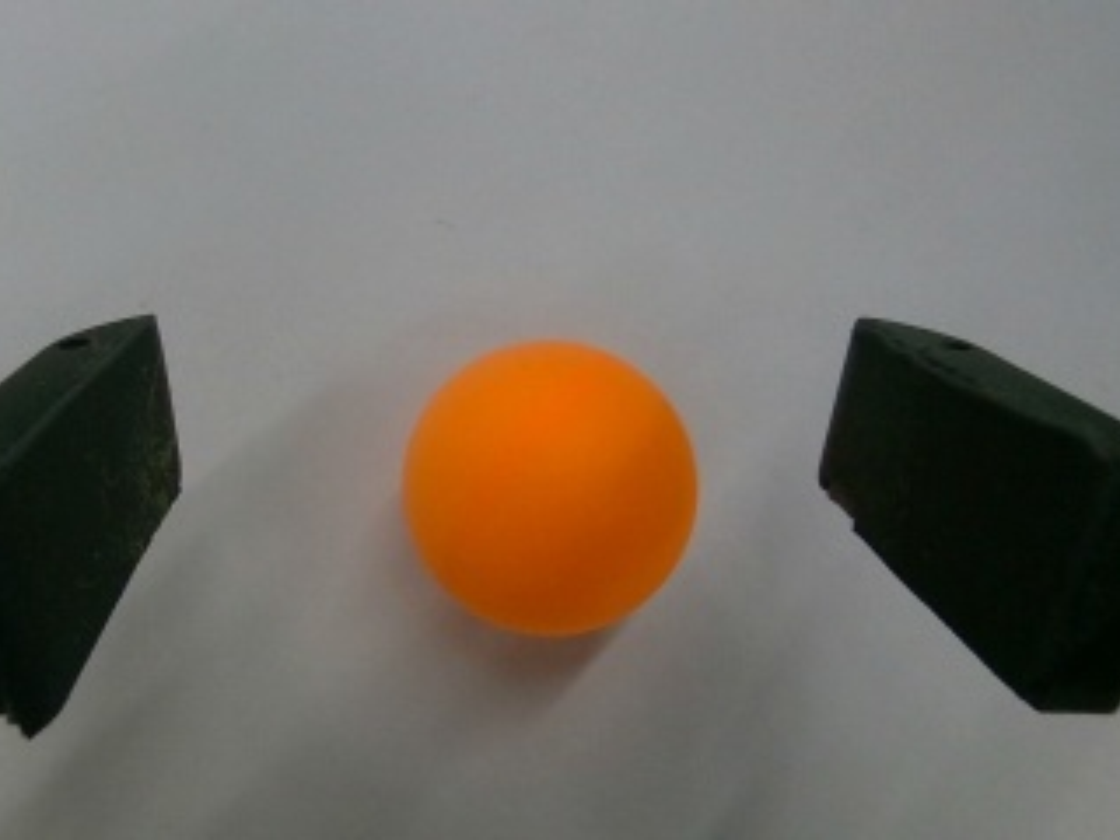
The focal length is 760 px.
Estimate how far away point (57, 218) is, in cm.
13.0
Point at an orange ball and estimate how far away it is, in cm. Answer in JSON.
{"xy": [551, 484], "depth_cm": 8.8}
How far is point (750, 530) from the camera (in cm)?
12.5
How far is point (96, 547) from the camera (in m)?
0.08
